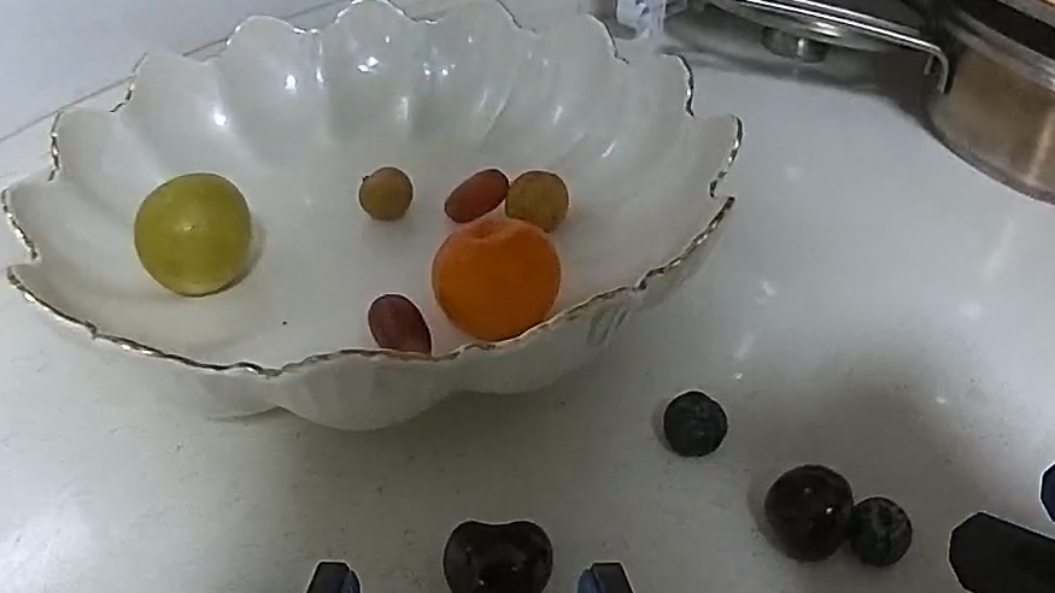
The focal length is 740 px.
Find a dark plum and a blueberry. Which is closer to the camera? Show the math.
Dark plum: pixel (498, 568), depth ≈ 19.2 cm
Blueberry: pixel (695, 423), depth ≈ 23.6 cm
Compare the depths: 19.2 < 23.6
Answer: dark plum
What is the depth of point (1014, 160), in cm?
36.0
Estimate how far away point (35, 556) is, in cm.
21.7
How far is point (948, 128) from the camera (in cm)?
39.4
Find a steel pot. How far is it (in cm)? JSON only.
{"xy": [1032, 119], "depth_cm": 33.4}
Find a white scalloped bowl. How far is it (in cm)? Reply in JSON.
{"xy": [188, 107], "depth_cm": 33.3}
